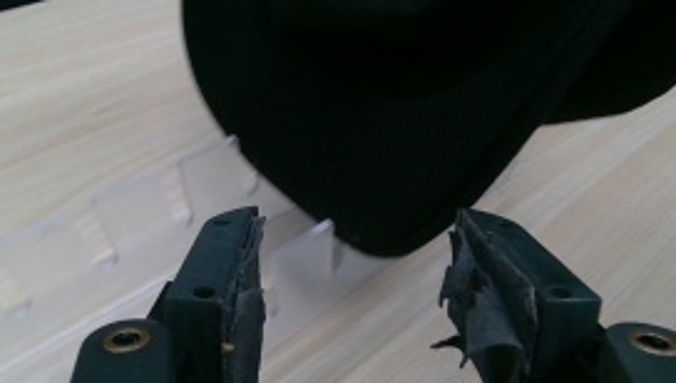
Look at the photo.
| distance the cloth at 408,55 to the rack at 70,237 | 0.145 metres. |
| far object the spot at 63,98 vs the rack at 70,237 | The spot at 63,98. |
| the cloth at 408,55 z-depth | 0.180 metres. |
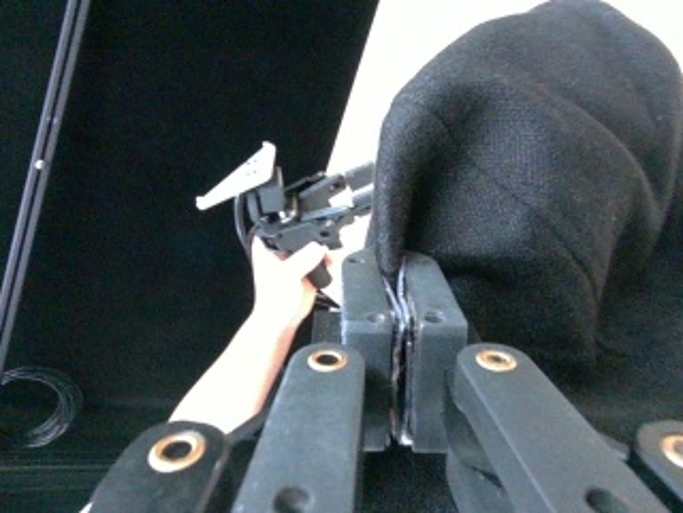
| distance the spot at 129,206 to the spot at 84,304 | 0.295 metres. |
| the spot at 250,86 z-depth | 1.284 metres. |
